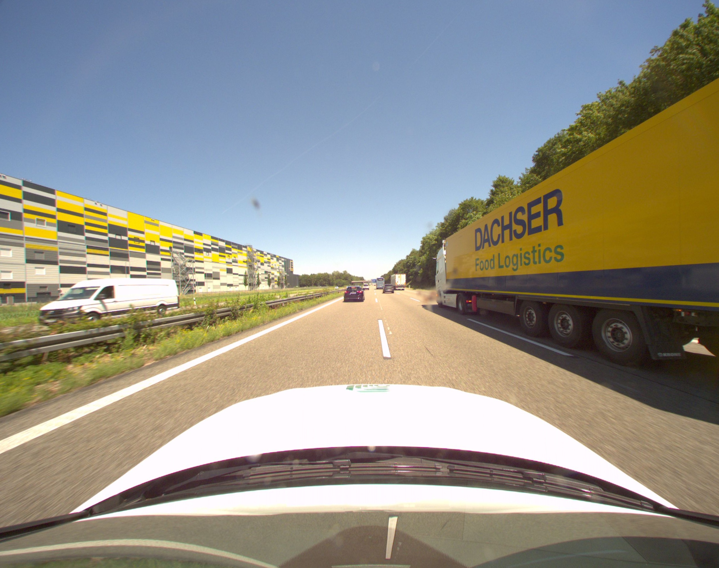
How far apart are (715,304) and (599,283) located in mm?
1720

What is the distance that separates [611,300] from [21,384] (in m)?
9.75

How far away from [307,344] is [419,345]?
2866 millimetres

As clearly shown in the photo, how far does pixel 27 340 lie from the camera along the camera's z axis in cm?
477

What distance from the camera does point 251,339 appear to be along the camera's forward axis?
7.62 m

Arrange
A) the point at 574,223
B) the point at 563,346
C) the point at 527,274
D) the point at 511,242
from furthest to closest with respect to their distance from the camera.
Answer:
the point at 511,242 > the point at 527,274 > the point at 563,346 > the point at 574,223

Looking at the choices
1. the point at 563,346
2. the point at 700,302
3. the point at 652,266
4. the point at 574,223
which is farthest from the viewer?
the point at 563,346

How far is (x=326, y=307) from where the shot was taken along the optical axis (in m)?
18.5

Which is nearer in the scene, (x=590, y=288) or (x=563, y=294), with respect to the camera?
(x=590, y=288)

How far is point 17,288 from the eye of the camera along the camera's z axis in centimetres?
5966

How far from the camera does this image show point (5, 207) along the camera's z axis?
58.2 metres

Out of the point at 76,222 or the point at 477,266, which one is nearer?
the point at 477,266

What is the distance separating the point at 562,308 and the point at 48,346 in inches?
418

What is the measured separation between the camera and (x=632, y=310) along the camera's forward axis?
462cm

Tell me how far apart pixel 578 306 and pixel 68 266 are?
103m

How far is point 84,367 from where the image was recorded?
5332mm

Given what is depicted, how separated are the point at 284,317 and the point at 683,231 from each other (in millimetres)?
12535

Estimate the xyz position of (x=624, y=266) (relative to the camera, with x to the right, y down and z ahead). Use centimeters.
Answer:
(444, -26, 460)

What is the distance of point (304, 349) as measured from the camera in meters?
6.31

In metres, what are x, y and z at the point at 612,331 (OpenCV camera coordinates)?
(4.58, 0.89, 4.97)

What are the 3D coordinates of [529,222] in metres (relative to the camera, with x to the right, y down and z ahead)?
(4.46, -1.59, 7.26)

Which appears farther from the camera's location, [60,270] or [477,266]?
[60,270]

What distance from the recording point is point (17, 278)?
59.6 m
